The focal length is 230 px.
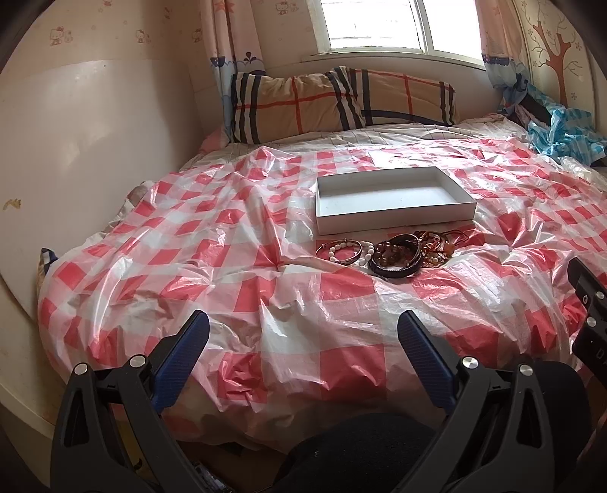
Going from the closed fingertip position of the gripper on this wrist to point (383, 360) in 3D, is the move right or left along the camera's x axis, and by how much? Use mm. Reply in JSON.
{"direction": "right", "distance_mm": 67}

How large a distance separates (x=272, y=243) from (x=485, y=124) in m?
1.32

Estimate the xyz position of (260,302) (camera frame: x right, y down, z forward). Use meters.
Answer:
(-0.046, 0.061, 0.253)

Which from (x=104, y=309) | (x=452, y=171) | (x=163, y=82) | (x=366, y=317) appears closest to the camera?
(x=366, y=317)

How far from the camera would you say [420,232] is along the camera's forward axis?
0.34m

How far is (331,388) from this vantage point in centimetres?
16.7

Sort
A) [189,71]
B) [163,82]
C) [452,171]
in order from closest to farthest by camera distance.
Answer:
[452,171] < [163,82] < [189,71]

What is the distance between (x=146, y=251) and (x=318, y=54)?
124.1 cm

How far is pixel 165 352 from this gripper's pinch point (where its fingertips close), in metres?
0.08

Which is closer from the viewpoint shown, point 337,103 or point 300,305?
point 300,305

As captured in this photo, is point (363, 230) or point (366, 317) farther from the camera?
point (363, 230)

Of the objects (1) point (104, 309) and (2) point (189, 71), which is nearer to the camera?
(1) point (104, 309)

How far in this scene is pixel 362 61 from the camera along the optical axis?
36.61 inches

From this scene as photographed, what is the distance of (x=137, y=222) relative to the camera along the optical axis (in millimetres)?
517

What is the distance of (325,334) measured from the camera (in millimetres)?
202

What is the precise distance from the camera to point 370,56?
0.91 meters

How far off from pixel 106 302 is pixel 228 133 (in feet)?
3.29

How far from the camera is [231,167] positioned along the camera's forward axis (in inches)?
32.58

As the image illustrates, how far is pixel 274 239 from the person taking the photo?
1.246 ft

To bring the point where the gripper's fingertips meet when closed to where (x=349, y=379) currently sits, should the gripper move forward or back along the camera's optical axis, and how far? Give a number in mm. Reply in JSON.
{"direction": "forward", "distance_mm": 39}

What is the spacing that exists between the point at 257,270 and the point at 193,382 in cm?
17.8

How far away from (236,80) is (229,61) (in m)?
0.12

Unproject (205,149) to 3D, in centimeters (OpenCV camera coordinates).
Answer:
(-48.3, -49.1, 102.9)

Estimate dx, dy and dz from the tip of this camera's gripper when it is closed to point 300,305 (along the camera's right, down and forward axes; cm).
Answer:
(-0.2, 2.5, 10.3)

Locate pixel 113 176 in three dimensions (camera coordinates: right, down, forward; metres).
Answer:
(-0.682, -0.258, 0.615)

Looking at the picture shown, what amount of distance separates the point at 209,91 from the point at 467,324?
1.52 meters

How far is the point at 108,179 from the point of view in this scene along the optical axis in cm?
59.0
